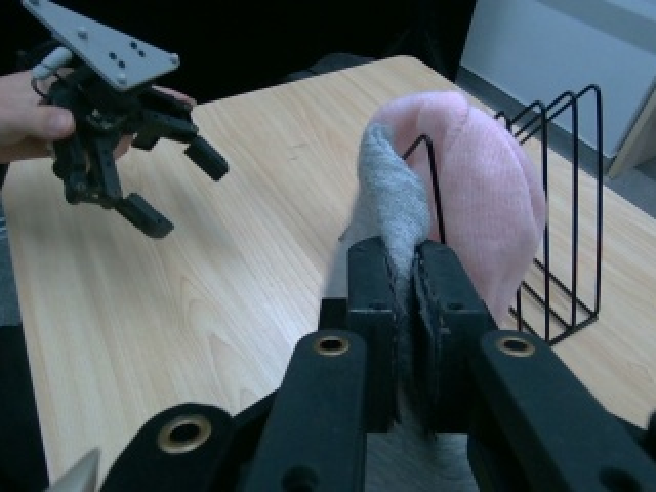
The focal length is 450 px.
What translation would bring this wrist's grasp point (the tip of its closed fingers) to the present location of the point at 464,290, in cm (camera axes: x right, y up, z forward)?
(0.9, 0.0, -2.8)

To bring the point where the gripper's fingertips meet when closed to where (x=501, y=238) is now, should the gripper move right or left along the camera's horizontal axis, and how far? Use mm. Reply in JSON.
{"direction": "right", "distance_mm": 87}

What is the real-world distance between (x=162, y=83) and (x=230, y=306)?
1.301 m

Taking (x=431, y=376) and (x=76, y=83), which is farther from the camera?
(x=76, y=83)

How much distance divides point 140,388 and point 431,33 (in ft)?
5.123

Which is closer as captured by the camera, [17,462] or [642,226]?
[17,462]

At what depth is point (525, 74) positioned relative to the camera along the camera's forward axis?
5.152 feet

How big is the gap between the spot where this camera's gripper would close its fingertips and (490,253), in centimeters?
17.3

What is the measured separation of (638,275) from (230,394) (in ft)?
1.292

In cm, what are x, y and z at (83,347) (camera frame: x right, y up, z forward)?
(-19.3, -8.1, 36.5)

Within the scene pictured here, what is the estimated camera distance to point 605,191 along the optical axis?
0.500 metres

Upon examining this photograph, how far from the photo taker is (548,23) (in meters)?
1.419

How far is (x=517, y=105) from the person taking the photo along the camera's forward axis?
1.644m

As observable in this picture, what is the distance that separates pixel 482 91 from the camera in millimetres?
1761

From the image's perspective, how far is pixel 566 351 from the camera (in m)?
0.359

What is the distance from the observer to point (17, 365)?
0.401 metres

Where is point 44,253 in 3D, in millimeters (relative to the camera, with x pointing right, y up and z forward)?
(-264, -7, 433)

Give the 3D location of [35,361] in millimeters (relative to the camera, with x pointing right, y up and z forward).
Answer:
(-224, -89, 357)

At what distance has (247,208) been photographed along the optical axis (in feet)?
1.570

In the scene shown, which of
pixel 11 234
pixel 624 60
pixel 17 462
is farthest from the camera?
pixel 624 60

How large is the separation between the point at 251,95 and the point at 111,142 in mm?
321

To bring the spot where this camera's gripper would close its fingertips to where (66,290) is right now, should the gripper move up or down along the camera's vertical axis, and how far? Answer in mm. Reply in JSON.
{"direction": "down", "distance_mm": 30}

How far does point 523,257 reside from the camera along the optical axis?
268mm

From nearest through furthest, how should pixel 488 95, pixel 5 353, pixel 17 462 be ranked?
pixel 17 462
pixel 5 353
pixel 488 95

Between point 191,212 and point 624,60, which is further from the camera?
point 624,60

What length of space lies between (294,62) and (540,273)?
4.876 feet

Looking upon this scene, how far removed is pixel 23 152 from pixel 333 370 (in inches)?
15.87
